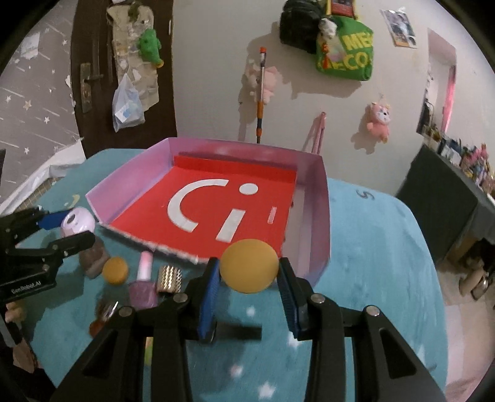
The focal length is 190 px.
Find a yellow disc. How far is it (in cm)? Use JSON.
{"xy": [250, 261], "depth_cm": 11.7}
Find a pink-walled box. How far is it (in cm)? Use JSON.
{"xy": [306, 246], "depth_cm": 24.0}
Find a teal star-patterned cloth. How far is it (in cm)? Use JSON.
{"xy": [380, 263], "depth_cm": 21.3}
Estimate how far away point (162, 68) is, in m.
0.903
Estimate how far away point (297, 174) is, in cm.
33.1
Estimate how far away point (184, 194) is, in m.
0.315
